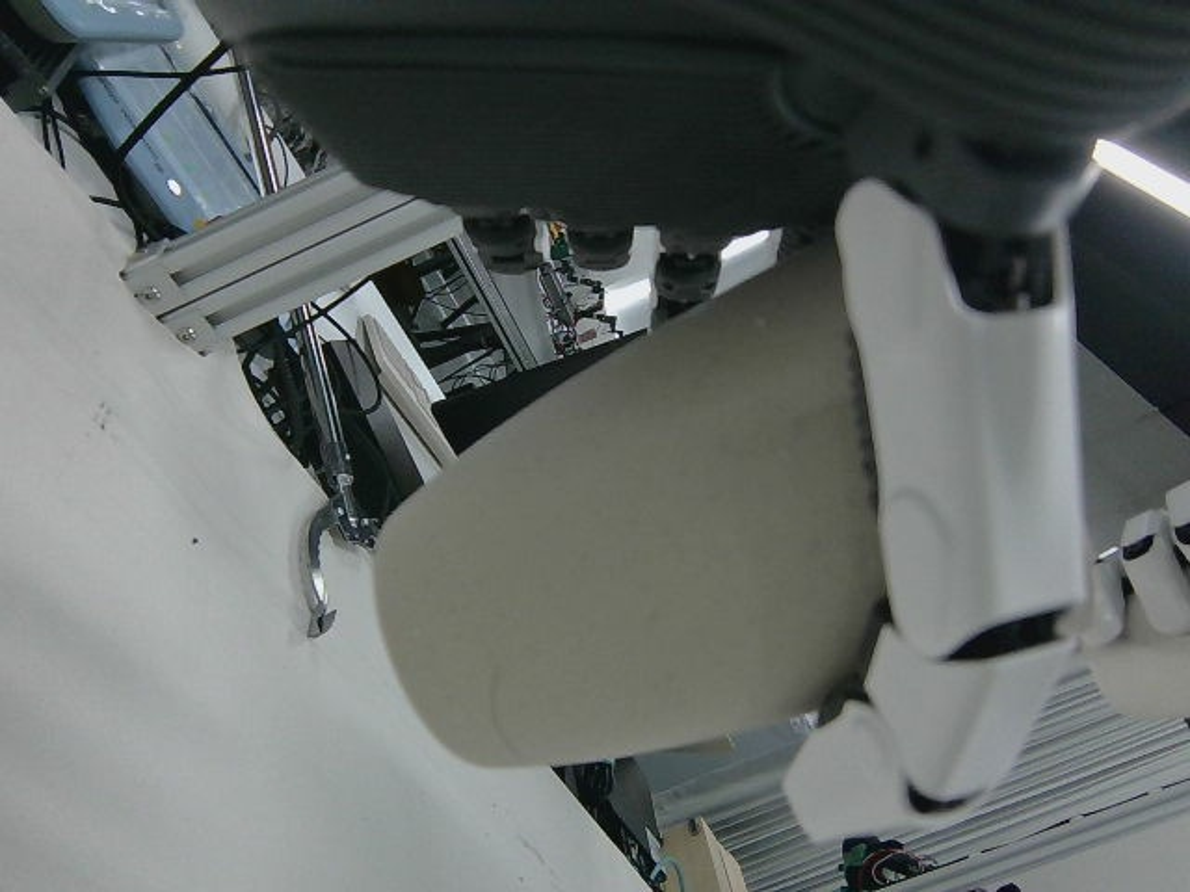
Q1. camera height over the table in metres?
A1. 0.277 m

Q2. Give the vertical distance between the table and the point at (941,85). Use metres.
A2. 0.302 m

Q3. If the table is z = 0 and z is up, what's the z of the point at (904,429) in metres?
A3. 0.295 m

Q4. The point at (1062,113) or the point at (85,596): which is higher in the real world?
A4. the point at (1062,113)

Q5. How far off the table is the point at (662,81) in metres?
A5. 0.285 m

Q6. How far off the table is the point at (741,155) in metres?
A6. 0.291 m

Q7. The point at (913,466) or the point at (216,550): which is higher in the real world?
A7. the point at (913,466)

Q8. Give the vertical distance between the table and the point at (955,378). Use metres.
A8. 0.299 m

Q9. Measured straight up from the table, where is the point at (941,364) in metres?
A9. 0.299 m

